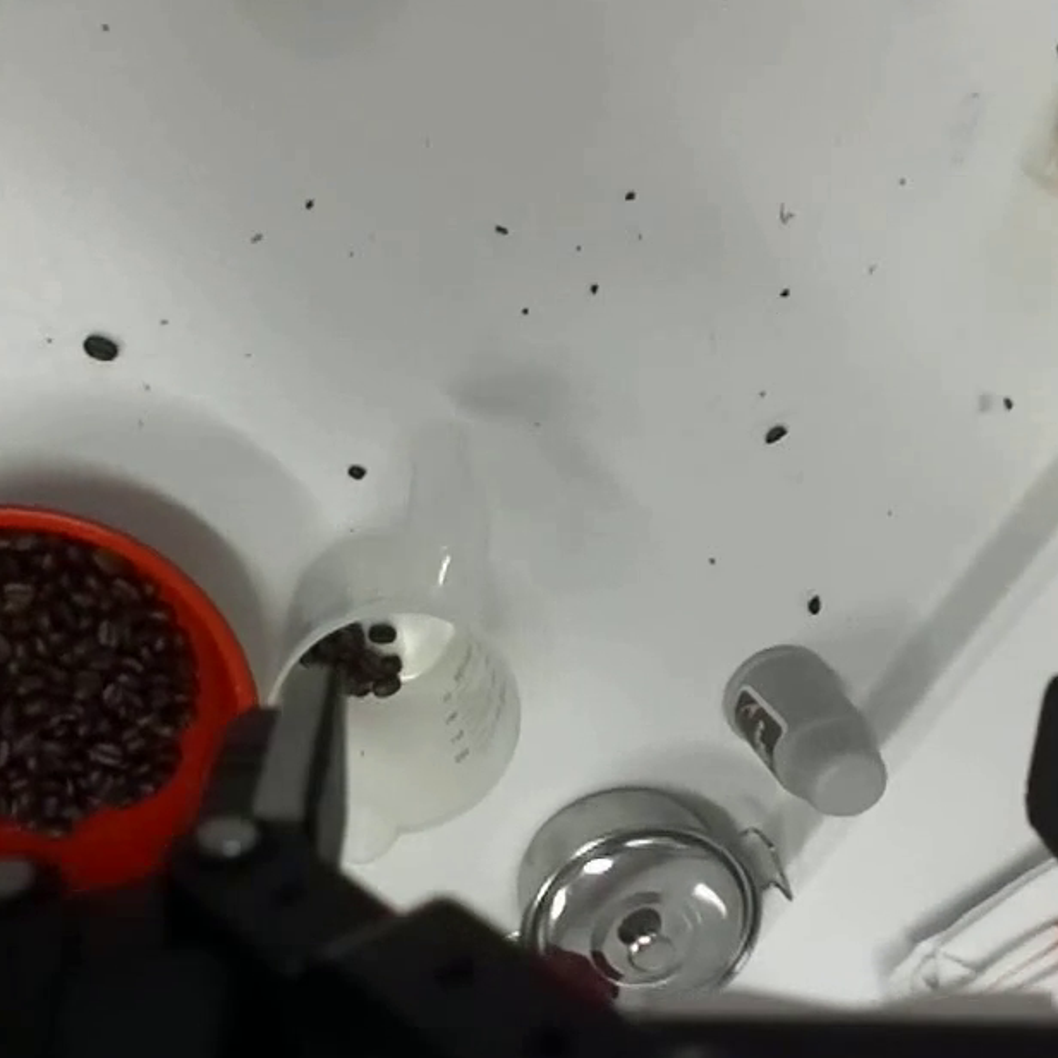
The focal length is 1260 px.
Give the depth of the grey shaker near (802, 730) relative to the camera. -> about 0.451 m
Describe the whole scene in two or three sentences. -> A white work surface is seen from above, with a few loose coffee beans and dark crumbs scattered across it. On the left is a red container full of dark beans, next to a clear measuring cup with some beans inside. A round, shiny container with a clasp and a grey labelled bottle stand to the right of the cup, and dark gripper parts cover the lower left of the view.
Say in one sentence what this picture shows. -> A dark gripper reaches over a white surface holding a red container of coffee beans, a clear measuring cup with a few beans in it, a shiny metal container and a grey bottle.
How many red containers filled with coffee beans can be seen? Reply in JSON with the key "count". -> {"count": 1}
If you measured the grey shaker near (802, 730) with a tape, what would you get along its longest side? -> about 0.075 m
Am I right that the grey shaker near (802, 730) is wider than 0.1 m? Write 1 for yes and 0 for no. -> 0
